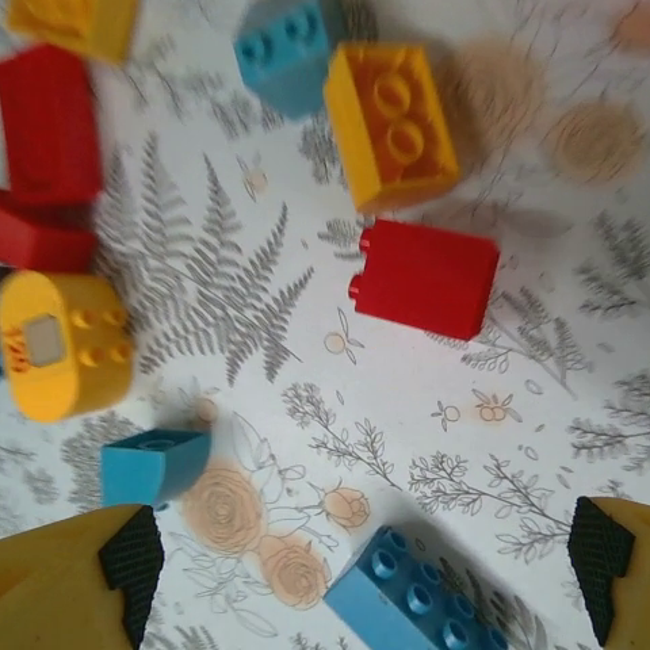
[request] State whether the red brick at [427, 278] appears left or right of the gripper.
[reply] Right
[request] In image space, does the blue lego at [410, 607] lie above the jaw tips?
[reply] Nope
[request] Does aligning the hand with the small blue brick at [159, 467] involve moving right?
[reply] Nope
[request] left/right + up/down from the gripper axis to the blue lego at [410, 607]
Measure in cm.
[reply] Right by 1.7cm; down by 8.7cm
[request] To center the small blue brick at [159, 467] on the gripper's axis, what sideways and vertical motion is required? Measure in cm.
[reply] Left by 7.6cm; down by 6.2cm
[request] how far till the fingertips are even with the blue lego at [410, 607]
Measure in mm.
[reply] 49mm
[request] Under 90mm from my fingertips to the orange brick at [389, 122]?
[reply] Nope
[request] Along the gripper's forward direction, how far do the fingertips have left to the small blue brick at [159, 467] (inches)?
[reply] 3.5in
